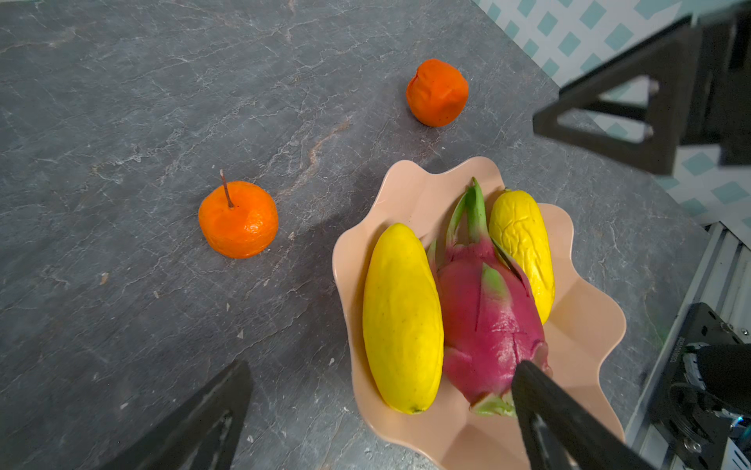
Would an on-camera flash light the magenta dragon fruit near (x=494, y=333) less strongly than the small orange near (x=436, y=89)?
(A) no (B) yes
A
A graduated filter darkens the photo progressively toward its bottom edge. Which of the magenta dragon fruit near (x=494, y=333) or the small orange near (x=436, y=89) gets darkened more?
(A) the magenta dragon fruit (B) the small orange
A
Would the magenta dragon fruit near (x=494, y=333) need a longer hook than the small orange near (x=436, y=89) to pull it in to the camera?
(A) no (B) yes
A
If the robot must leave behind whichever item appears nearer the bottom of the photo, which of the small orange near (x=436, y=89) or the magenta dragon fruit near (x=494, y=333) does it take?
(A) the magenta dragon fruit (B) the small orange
B
